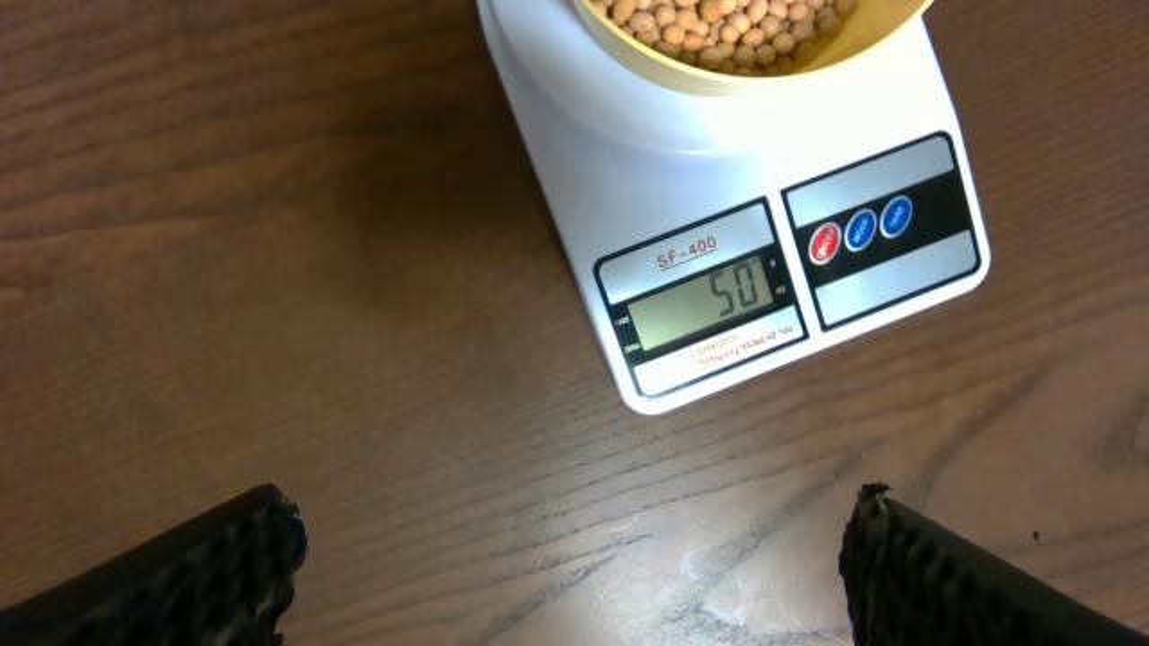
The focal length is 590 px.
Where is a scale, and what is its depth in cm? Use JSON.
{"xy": [767, 214], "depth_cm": 21.0}
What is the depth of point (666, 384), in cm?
21.5
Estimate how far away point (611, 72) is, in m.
0.186
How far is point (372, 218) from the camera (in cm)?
22.4
